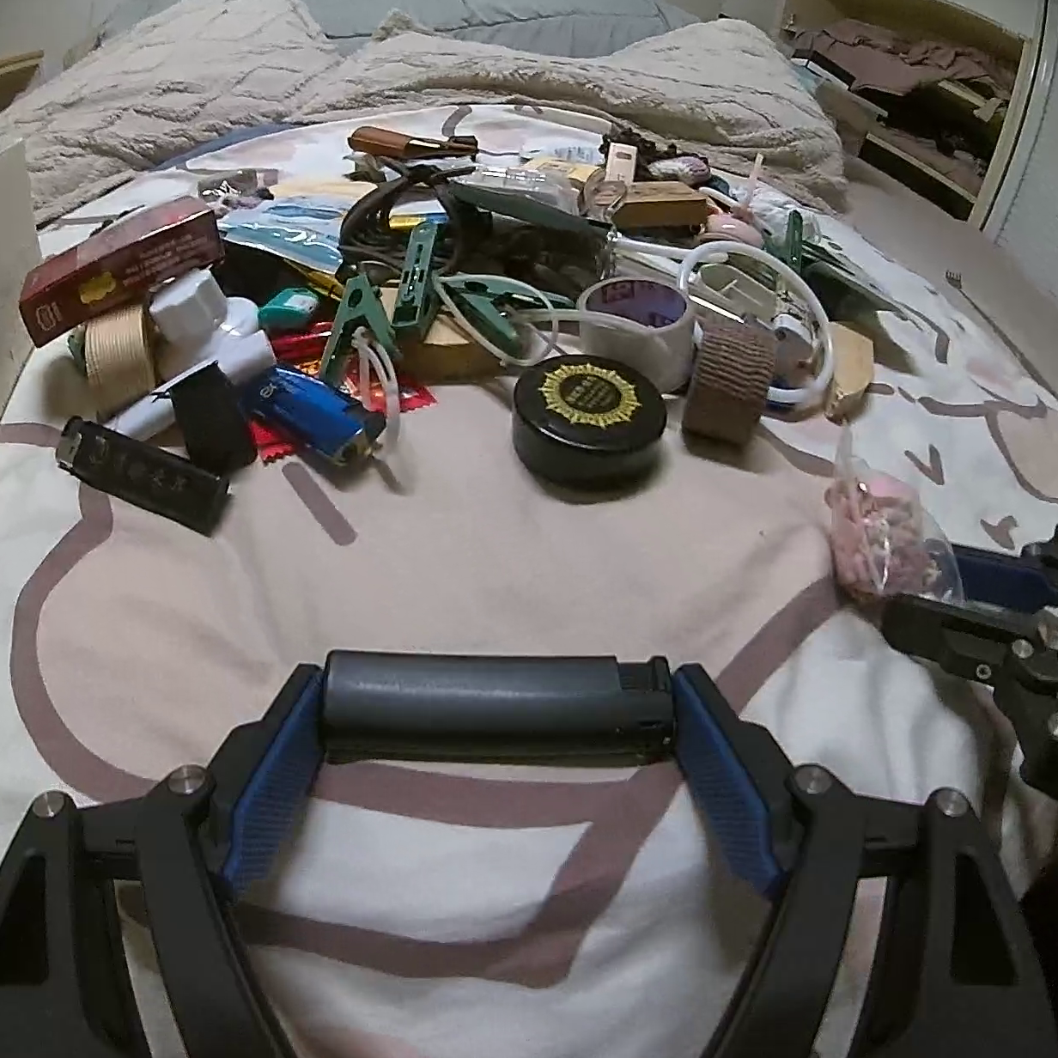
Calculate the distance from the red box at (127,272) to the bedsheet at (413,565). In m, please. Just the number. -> 0.162
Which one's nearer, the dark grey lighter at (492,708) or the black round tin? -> dark grey lighter
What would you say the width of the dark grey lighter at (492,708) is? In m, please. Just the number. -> 0.023
